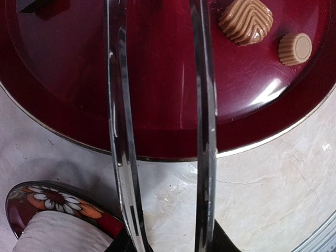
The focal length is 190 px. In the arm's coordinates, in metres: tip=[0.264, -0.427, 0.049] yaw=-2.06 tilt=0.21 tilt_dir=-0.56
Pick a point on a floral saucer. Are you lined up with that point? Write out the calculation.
Floral saucer: pixel (52, 202)
Going straight down, the gripper lands at: (169, 183)
Offset right in the image ≈ -0.099 m
Offset up in the image ≈ -0.019 m
Image right, in the arm's axes = (cos(yaw), sin(yaw)) = (cos(-2.06), sin(-2.06)) = (-0.470, -0.883)
Image up, in the arm's axes = (-sin(yaw), cos(yaw)) = (0.883, -0.470)
Move = offset right × image right + offset up × image up = -0.099 × (-0.470, -0.883) + (-0.019) × (0.883, -0.470) = (0.030, 0.096) m
Goal = tip + move = (0.264, -0.427) + (0.030, 0.096) = (0.294, -0.331) m
Distance to move = √(0.030² + 0.096²) = 0.101 m
Lined up (within 0.02 m)? 0.101 ≥ 0.02, so no
